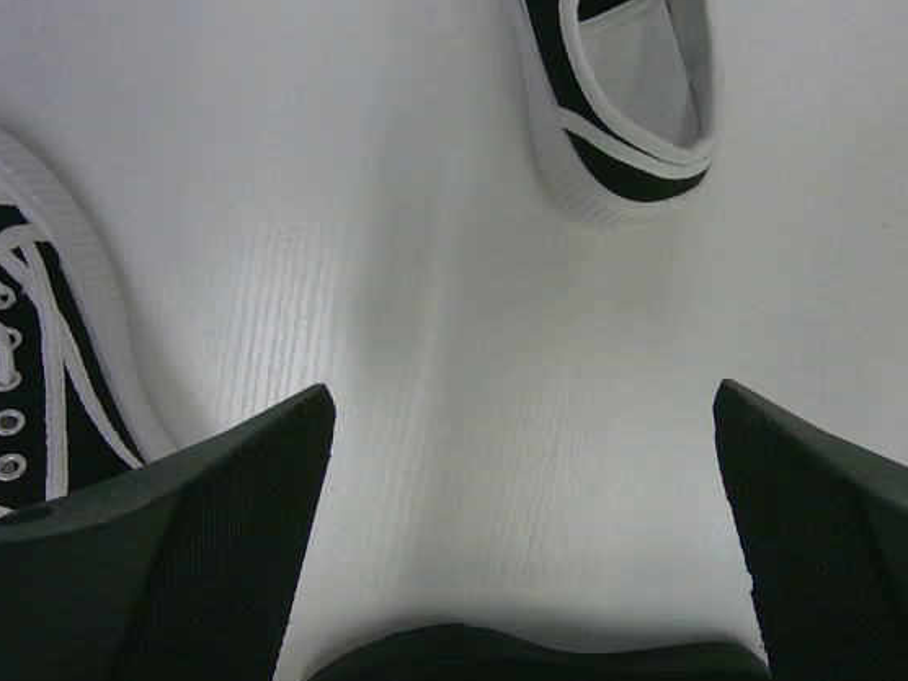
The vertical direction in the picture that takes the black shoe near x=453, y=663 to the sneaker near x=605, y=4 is up.
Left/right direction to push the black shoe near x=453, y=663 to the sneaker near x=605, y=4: right.
